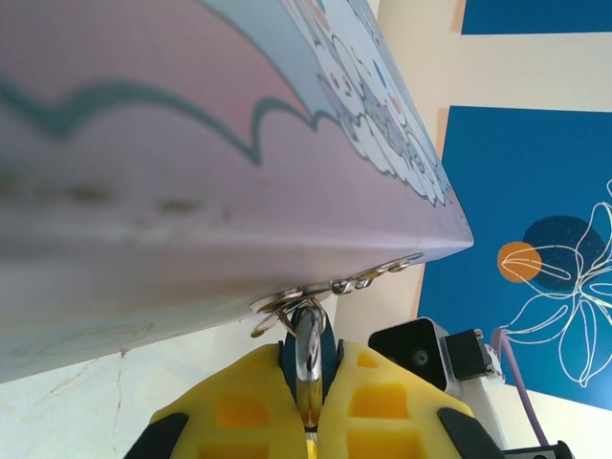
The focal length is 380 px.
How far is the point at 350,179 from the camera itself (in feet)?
0.270

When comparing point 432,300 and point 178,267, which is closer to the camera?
point 178,267

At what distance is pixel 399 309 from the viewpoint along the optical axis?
2.029 feet

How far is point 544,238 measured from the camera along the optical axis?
1.801 ft

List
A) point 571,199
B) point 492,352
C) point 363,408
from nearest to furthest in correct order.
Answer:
point 363,408, point 492,352, point 571,199

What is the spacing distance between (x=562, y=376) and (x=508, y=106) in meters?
0.406

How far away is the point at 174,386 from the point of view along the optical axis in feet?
0.748

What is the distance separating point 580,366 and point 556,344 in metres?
0.042

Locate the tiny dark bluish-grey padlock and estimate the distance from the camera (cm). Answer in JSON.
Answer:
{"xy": [288, 357], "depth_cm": 8.0}

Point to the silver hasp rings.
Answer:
[288,302]

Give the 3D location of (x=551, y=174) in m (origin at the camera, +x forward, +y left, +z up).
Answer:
(0.546, -0.358, 0.078)

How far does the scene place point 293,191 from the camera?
0.203 feet

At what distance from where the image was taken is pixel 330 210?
0.228 feet

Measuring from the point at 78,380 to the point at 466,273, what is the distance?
1.793 feet

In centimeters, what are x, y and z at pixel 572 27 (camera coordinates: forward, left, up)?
(53.6, -38.2, 28.8)

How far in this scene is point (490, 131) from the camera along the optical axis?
1.878 feet

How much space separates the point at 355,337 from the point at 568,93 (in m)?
0.494

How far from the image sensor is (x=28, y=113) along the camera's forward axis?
0.035 m

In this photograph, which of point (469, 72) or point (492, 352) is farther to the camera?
point (469, 72)
